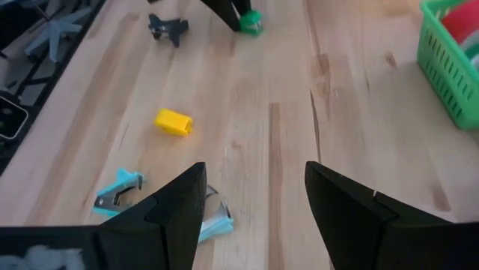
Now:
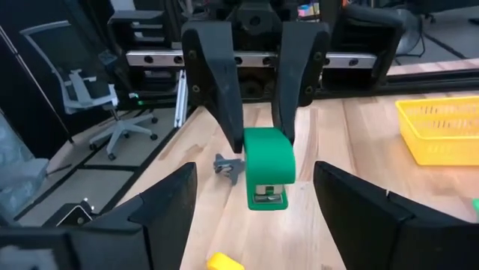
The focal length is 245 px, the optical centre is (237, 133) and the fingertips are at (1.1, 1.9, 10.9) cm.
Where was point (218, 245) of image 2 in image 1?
[166, 104]
